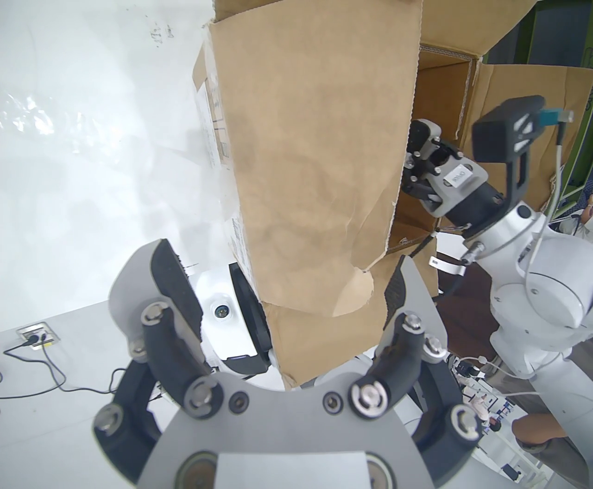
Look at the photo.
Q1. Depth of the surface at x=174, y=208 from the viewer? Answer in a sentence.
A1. In camera coordinates, the surface at x=174, y=208 has a depth of 0.314 m.

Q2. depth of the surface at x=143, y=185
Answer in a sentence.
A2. Along the camera's viewing axis, the surface at x=143, y=185 is 0.285 m out.

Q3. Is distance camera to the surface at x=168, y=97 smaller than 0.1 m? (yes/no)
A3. No.

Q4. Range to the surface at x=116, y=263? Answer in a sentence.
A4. Measured from the camera, the surface at x=116, y=263 is 0.304 m away.

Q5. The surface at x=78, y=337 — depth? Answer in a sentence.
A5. The depth of the surface at x=78, y=337 is 0.920 m.

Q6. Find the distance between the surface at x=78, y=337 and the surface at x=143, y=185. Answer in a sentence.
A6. In the real scene, the surface at x=78, y=337 and the surface at x=143, y=185 are separated by 1.087 m, point to point.

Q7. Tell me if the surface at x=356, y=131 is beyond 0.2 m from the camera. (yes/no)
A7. No.

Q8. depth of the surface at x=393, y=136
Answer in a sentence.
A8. The surface at x=393, y=136 lies at roughly 0.128 m from the camera.

